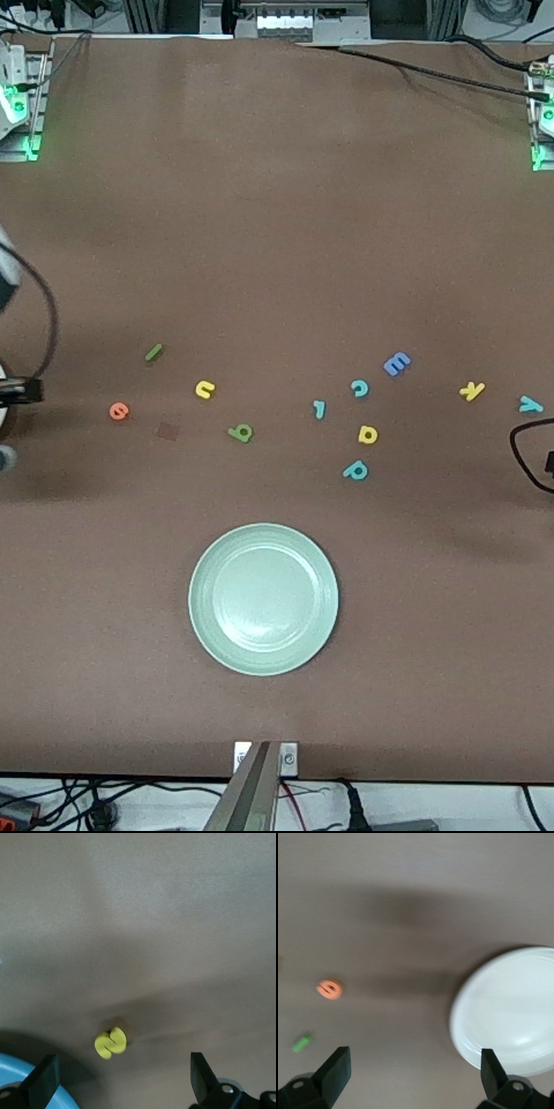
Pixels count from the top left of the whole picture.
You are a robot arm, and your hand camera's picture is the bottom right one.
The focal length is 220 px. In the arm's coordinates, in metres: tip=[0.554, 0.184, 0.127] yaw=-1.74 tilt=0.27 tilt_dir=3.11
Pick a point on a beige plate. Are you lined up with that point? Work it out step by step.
Beige plate: at (529, 1008)
Going straight down, the gripper lands at: (418, 980)
Error right in the image ≈ 0.150 m
Error up in the image ≈ -0.046 m
Image right, in the arm's axes = (cos(yaw), sin(yaw)) = (cos(-1.74), sin(-1.74)) = (-0.168, -0.986)
Image up, in the arm's axes = (-sin(yaw), cos(yaw)) = (0.986, -0.168)
Move = error right · image right + error up · image up = 0.150 · (-0.168, -0.986) + (-0.046) · (0.986, -0.168) = (-0.071, -0.140) m
Target = tip + move = (0.554, 0.184) + (-0.071, -0.140) = (0.483, 0.044) m
Distance to move = √((-0.071)² + (-0.140)²) = 0.157 m
Lined up (within 0.02 m)? 0.157 ≥ 0.02, so no
